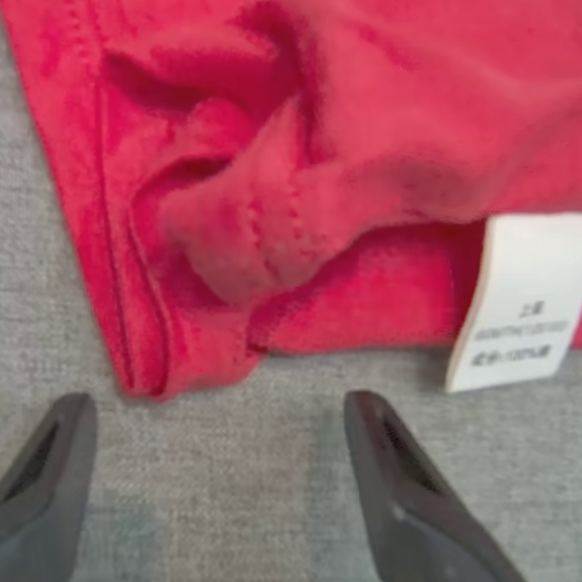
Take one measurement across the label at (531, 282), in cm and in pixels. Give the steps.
True size: about 3.1 cm
Opposite edges: (503, 384), (550, 214)
Apparent size = sqrt((550 - 503)^2 + (384 - 214)^2) = 176 px
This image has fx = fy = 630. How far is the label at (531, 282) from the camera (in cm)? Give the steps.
Depth = focal length * true size / apparent size = 630 * 3.1 / 176 = 11.1 cm
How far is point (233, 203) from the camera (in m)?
0.08
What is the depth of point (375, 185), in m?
0.08
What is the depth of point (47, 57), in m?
0.11
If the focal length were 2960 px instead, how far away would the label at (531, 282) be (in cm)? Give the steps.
Depth = focal length * true size / apparent size = 2960 * 3.1 / 176 = 52.1 cm
